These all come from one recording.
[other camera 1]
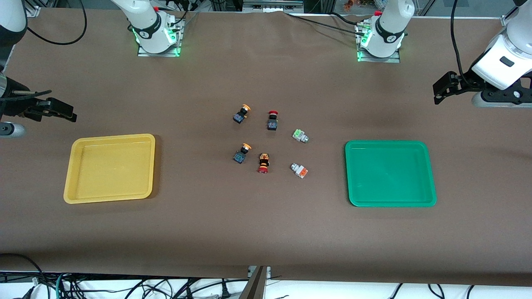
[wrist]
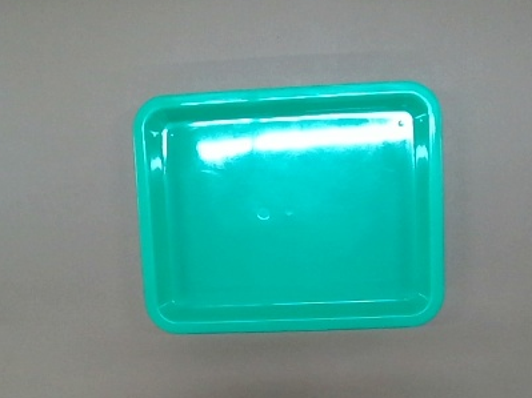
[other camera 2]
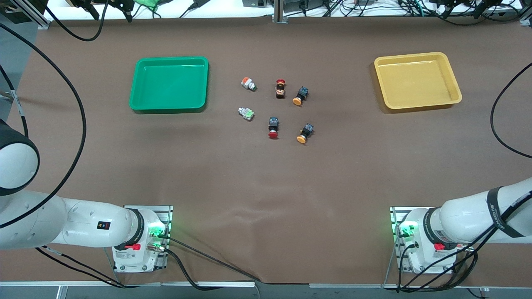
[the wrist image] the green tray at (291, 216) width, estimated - 33.2 cm
